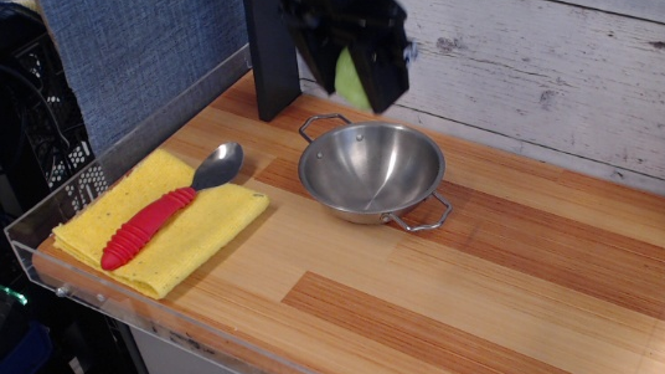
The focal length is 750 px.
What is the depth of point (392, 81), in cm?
42.8
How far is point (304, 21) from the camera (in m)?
0.424
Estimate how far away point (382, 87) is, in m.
0.413
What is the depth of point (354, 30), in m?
0.407
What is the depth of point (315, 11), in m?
0.396
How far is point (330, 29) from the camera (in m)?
0.417
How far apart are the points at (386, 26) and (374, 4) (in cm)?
1.9
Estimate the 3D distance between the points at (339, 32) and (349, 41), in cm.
0.7
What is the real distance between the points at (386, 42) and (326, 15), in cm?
3.4
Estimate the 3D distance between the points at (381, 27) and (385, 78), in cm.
3.7
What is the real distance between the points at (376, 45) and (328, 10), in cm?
3.1
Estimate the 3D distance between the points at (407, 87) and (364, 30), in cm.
5.1
